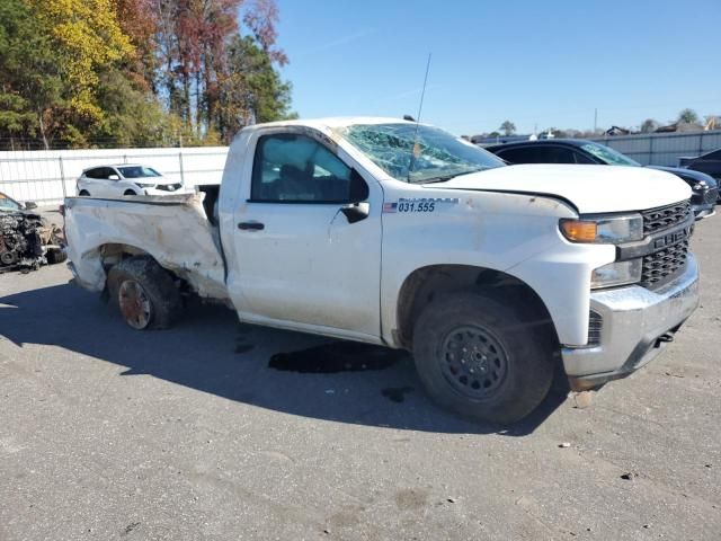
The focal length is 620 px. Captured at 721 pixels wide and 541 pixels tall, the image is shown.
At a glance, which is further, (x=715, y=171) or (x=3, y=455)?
(x=715, y=171)

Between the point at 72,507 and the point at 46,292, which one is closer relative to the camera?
the point at 72,507

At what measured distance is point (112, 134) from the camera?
36125 millimetres

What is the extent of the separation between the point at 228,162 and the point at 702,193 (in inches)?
397

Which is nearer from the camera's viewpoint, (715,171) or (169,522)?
(169,522)

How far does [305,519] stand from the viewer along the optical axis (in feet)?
9.82

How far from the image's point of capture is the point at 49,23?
1296 inches

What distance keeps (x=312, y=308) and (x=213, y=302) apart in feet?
4.79

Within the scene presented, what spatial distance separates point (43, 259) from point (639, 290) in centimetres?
963

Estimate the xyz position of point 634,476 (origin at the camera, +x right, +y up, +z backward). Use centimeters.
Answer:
(143, -107, -324)

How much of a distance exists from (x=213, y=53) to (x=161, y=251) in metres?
42.8

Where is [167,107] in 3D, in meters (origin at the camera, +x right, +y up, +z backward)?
(-13.61, 11.47, -43.72)

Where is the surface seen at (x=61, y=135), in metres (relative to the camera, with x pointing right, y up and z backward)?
(-16.99, 7.65, -35.25)

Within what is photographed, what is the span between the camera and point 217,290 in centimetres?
532

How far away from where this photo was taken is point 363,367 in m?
4.91

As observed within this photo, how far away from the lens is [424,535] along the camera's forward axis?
2830mm

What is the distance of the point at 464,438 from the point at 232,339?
9.10ft

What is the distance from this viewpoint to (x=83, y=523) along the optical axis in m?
3.03

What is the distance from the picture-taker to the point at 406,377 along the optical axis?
4.68 m

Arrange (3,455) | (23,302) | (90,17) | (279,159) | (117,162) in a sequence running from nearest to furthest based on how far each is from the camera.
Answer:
(3,455) < (279,159) < (23,302) < (117,162) < (90,17)

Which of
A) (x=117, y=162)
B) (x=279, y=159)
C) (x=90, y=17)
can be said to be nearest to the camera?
(x=279, y=159)

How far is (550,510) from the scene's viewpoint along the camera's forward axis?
9.78 ft

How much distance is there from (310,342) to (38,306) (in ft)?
13.2
